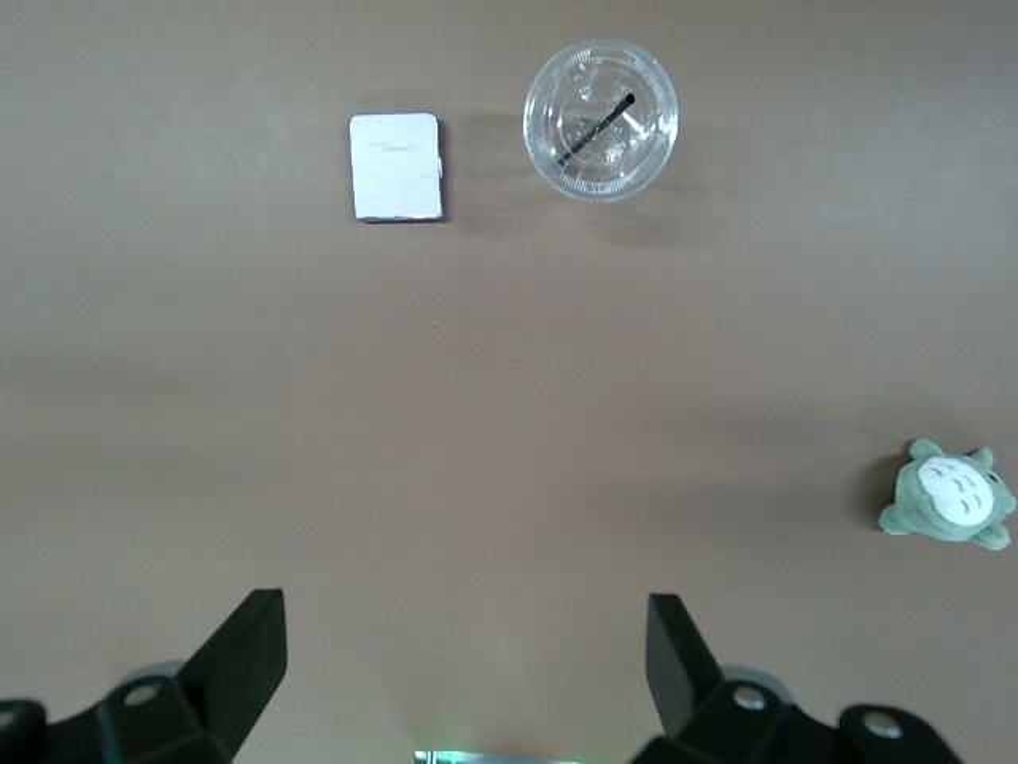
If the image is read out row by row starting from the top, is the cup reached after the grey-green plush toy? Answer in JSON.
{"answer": "no"}
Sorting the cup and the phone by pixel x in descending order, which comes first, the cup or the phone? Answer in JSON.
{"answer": "the cup"}
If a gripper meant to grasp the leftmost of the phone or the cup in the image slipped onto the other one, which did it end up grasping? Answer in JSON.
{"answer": "the cup"}
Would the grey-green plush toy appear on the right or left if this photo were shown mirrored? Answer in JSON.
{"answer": "left"}
